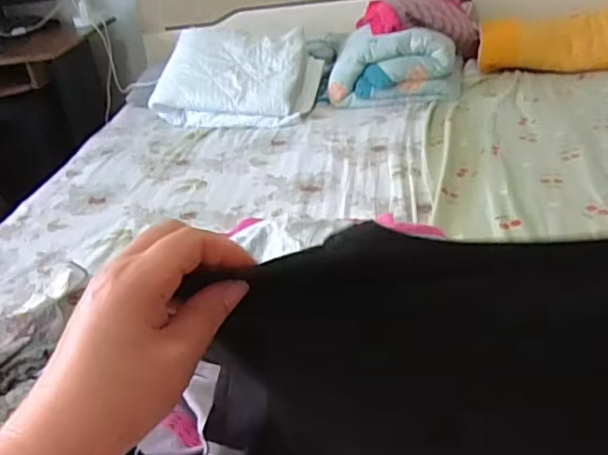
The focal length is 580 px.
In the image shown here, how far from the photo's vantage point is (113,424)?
0.25 metres

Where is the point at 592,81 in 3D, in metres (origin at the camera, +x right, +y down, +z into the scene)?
(0.861, -0.435, 1.743)

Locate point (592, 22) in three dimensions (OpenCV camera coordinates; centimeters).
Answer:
(93.3, -66.2, 188.9)

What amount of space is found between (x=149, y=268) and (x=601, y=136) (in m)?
1.41

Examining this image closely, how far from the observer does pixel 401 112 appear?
5.439 feet

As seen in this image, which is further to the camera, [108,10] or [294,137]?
[108,10]

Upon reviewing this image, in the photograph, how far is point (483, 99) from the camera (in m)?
1.66

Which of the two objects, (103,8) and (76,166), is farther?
(103,8)

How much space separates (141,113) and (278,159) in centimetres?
68.8

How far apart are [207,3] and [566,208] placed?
1.79m

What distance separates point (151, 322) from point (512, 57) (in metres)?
1.81

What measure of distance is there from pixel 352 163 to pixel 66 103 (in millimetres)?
1246

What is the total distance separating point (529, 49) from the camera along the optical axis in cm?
183.8

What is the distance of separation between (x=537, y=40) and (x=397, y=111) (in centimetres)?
56.4

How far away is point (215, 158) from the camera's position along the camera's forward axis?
1603mm

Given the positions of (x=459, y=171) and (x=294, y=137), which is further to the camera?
(x=294, y=137)

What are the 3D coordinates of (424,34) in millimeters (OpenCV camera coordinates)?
(346, -554, 1674)

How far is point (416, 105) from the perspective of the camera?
171.2 cm

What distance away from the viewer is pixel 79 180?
62.72 inches

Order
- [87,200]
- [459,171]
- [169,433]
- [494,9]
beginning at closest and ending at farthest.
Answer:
[169,433] < [459,171] < [87,200] < [494,9]

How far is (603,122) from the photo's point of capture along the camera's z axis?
1.50 m

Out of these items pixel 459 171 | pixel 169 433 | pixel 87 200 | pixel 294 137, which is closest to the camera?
pixel 169 433

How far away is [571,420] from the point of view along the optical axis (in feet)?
1.41
